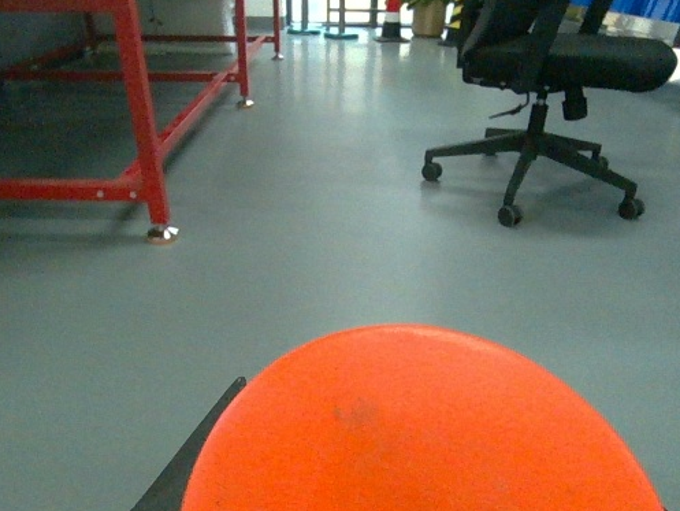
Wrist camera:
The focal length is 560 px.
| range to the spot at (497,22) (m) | 1.508 |
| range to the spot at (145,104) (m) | 1.231 |
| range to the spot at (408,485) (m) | 0.065 |
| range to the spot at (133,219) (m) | 1.505 |
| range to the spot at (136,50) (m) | 1.172 |
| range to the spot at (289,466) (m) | 0.068 |
